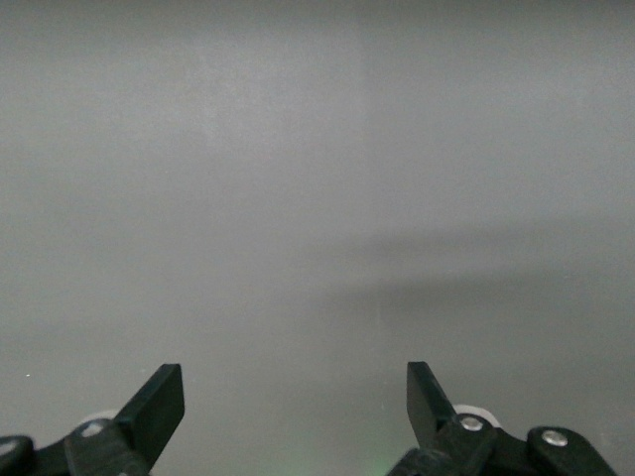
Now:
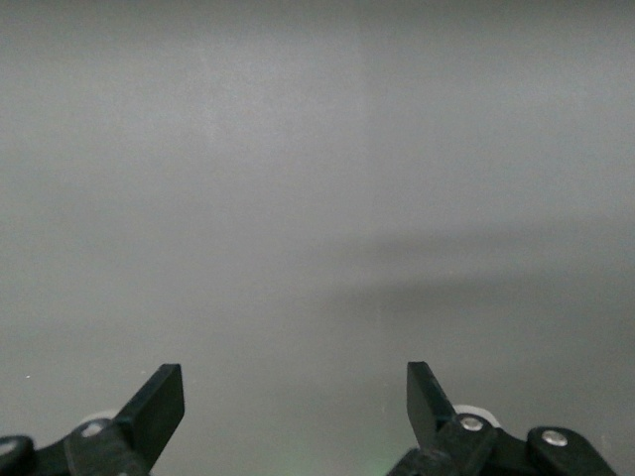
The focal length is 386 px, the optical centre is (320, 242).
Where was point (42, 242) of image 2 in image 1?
[41, 241]
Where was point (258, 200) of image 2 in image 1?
[257, 199]
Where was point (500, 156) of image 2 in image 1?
[500, 154]
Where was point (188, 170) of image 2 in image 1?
[186, 168]
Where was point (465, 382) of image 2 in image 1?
[465, 381]
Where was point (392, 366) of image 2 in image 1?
[392, 365]
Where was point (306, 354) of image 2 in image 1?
[305, 353]
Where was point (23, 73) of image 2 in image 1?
[21, 72]
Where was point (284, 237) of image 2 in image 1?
[283, 236]
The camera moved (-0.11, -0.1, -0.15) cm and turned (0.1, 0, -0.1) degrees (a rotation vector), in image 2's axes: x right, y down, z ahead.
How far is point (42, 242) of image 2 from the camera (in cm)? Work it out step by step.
In image 1: (41, 241)
Lens distortion: small
With the camera's turn undone = (41, 241) rotated by (-0.1, 0, 0.1) degrees = (41, 241)
Disparity in x = 41 - 42 = -1 px, too small to triangulate
Estimated depth: about 56.6 cm
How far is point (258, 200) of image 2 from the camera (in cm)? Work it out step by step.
In image 1: (257, 199)
Lens distortion: small
With the camera's turn undone = (257, 199) rotated by (-0.1, 0, 0.1) degrees = (257, 200)
Disparity in x = 257 - 258 = -1 px, too small to triangulate
Estimated depth: about 54.9 cm
